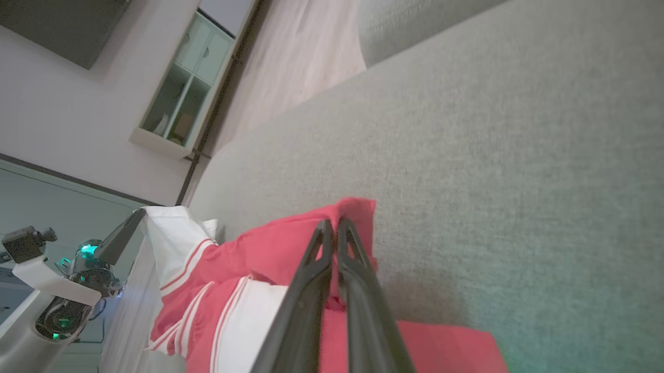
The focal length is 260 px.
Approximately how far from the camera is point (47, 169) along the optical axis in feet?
5.222

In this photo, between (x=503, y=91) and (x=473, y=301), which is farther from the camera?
(x=503, y=91)

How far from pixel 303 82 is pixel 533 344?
5.015 ft

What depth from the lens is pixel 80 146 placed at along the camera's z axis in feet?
5.522

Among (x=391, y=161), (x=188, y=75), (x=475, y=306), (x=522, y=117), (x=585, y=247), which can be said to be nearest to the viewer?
(x=585, y=247)

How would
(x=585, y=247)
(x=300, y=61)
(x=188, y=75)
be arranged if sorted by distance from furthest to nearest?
(x=188, y=75) > (x=300, y=61) > (x=585, y=247)

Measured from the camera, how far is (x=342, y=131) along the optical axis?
272 mm

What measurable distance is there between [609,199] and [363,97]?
0.720ft

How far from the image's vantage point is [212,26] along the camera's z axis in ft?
6.278

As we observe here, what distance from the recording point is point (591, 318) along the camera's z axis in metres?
0.093

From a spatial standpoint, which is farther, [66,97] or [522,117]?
[66,97]

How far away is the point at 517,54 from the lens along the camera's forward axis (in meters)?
0.163

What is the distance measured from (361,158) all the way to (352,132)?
0.042 meters

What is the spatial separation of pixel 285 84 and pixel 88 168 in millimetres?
1499

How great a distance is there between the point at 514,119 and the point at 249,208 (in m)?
0.318

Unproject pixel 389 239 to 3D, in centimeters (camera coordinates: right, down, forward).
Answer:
(3.8, 2.2, 17.1)

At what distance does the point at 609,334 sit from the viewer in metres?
0.087

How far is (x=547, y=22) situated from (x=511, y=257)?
0.158 metres

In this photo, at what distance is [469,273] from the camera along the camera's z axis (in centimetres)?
12.9

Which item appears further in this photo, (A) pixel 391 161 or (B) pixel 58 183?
(B) pixel 58 183

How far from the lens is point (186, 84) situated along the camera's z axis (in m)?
2.004

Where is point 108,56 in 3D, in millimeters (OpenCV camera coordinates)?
(-1579, -1066, 1720)

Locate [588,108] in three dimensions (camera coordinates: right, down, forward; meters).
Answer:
(0.127, -0.049, 0.121)
